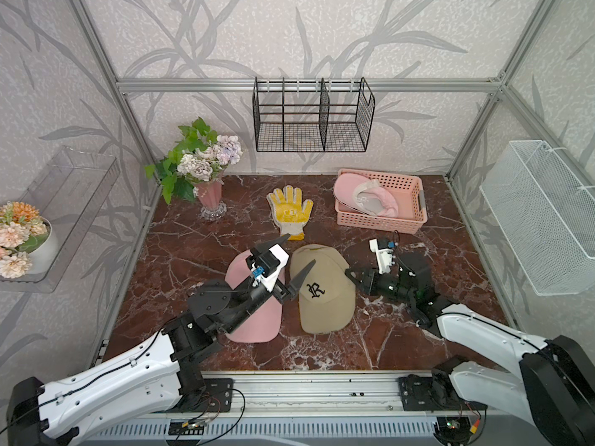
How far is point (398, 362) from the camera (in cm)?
80.5
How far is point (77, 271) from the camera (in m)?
0.836
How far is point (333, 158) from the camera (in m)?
1.226
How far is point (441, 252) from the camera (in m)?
1.015
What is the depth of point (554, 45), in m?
0.798
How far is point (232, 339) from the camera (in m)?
0.820
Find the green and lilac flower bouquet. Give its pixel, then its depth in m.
(197, 163), 0.843 m
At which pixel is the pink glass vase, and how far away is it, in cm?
(210, 192), 98.9 cm
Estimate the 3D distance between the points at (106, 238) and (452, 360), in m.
0.987
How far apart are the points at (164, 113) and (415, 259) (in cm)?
91.3
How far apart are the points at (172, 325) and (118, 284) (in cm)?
58.4
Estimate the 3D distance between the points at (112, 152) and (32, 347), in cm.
56.4
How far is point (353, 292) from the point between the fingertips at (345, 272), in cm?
5.6
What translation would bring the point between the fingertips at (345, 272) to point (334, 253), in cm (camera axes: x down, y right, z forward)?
-4.6, -2.6, 2.5
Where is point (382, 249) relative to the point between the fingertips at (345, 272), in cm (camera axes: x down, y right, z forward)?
-7.2, 8.2, -6.0
